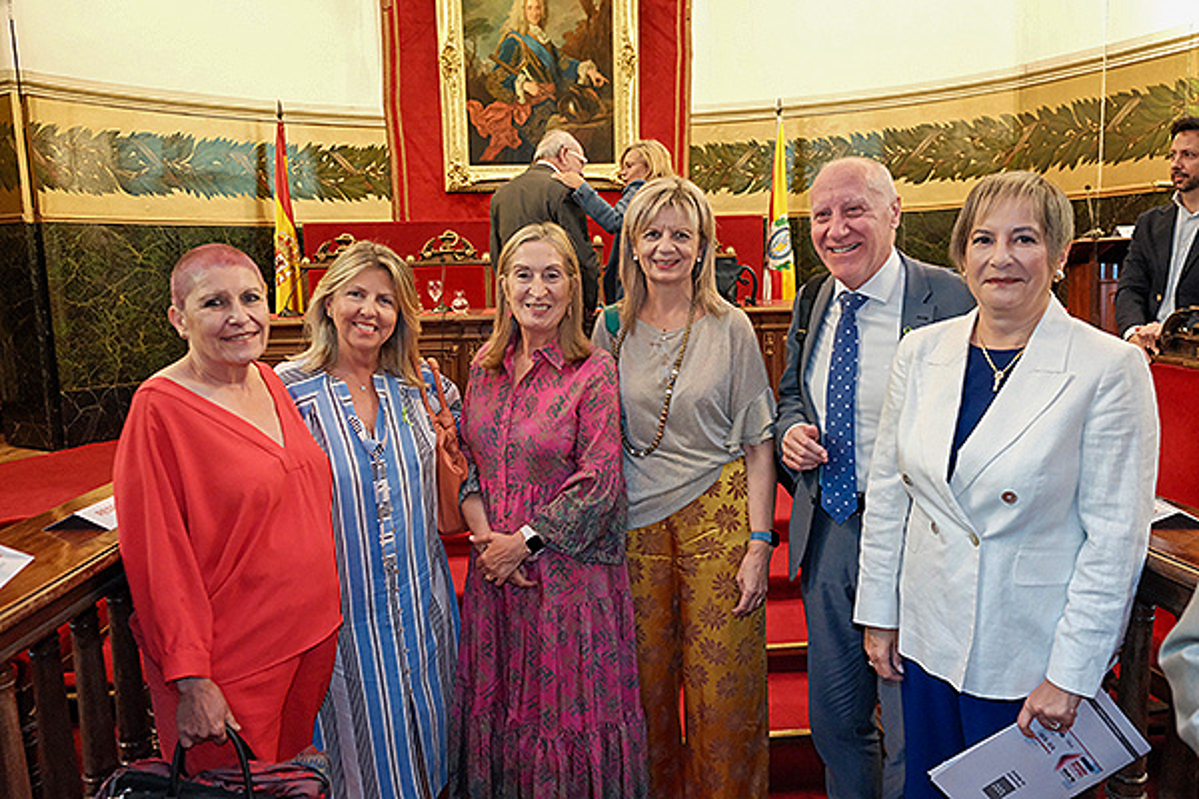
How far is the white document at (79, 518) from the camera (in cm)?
202.1
